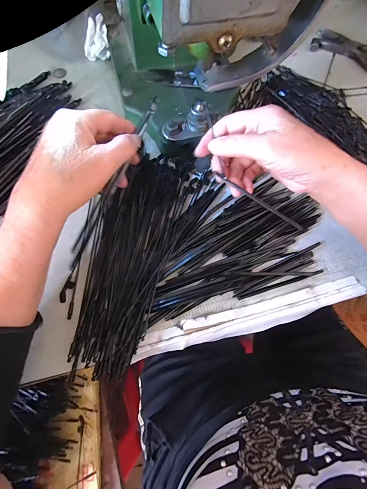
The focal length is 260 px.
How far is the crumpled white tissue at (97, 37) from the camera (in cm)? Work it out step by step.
Edge pixels: (97, 13), (103, 61)
Physical size ≈ 6.4 cm
Size in pixels = √((103 - 97)² + (61 - 13)²) = 48 px
Distance = focal length · physical size / size in pixels = 260 · 6.4 / 48 = 34.7 cm
